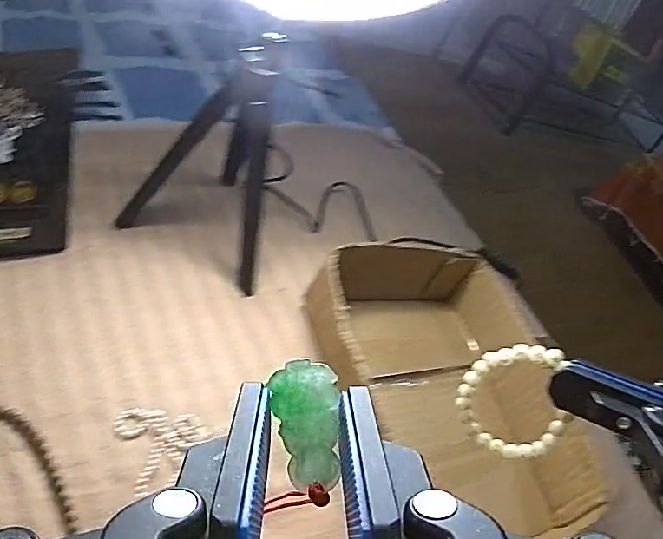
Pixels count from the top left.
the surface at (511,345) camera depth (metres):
0.45
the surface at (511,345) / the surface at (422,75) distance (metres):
1.70
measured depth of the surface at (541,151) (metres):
1.91
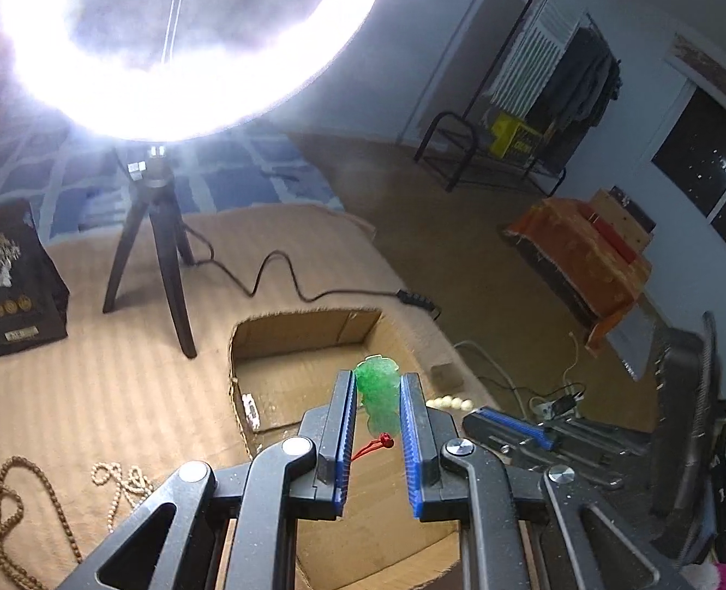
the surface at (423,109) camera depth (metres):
1.88
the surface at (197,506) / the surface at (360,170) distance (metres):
1.62
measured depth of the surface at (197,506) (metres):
0.05
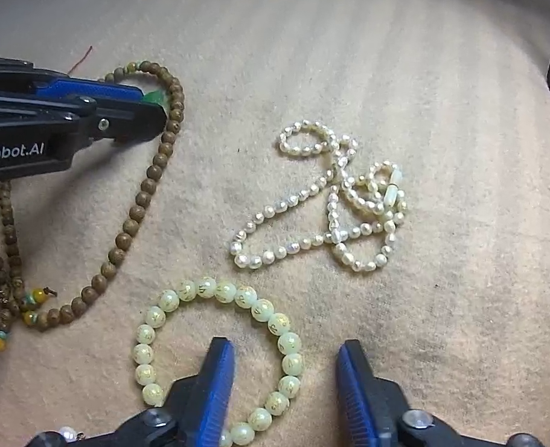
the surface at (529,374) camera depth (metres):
0.10
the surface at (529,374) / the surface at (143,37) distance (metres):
0.27
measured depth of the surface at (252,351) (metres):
0.12
